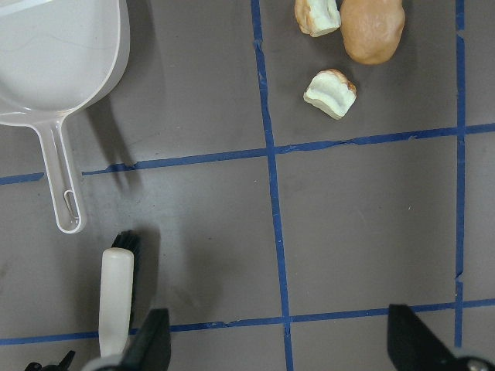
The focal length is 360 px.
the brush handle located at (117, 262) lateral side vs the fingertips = Left.
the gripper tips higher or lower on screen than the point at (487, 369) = Higher.
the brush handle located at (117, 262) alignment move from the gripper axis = Left by 17.1 centimeters, down by 6.6 centimeters.
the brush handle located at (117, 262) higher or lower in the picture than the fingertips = Higher.
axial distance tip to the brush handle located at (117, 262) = 26.9 centimeters.
